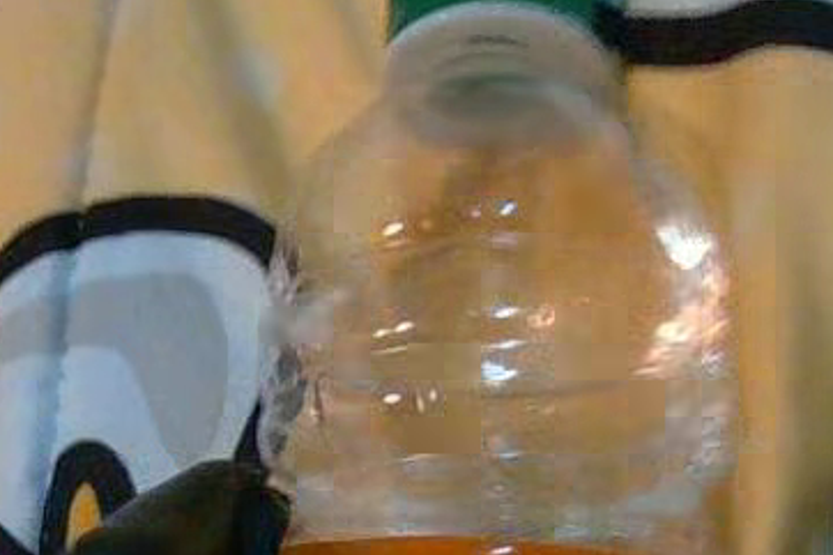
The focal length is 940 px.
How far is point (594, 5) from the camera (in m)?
0.114
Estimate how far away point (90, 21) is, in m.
0.139
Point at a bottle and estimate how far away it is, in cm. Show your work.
Pixel: (498, 404)
Opposite edges: (261, 425), (728, 436)
Span in pixels = sqrt((728 - 261)^2 + (436 - 425)^2) = 467 px
Physical span: about 4.9 cm
Depth = focal length * physical span / span in pixels = 940 * 4.9 / 467 = 9.9 cm
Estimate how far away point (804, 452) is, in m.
0.099
